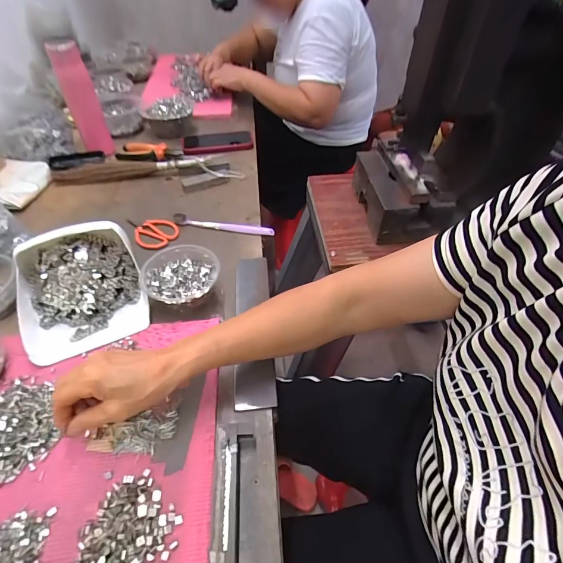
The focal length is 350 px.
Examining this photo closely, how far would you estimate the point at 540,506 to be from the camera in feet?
0.751

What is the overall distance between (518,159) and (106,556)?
762 millimetres

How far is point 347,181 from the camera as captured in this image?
0.795 meters

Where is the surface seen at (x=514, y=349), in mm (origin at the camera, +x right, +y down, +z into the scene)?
(173, 50, 257)

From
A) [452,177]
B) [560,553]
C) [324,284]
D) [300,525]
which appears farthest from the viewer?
[452,177]

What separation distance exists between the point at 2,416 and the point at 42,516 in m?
0.114

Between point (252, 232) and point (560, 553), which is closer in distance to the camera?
point (560, 553)

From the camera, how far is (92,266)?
0.478m

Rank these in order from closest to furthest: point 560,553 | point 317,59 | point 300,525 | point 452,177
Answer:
point 560,553 < point 300,525 < point 452,177 < point 317,59

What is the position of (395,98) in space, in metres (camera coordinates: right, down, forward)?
(0.670, -1.076, 2.029)

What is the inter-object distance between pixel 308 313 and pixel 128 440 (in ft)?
0.766

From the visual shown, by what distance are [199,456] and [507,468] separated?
0.906 feet

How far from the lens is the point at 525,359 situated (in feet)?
0.814

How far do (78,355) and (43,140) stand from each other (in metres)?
0.580

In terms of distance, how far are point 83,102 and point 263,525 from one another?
86.9 cm

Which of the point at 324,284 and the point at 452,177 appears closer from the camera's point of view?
the point at 324,284

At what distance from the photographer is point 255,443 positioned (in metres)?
0.378

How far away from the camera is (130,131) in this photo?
2.913 feet

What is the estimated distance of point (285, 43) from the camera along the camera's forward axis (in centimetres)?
100.5

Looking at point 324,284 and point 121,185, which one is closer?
point 324,284

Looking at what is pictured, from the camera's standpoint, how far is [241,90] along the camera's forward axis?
1028mm

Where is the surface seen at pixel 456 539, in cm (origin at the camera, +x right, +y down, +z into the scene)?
(14.6, 21.5, 28.8)

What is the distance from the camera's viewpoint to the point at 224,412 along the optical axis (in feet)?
1.303
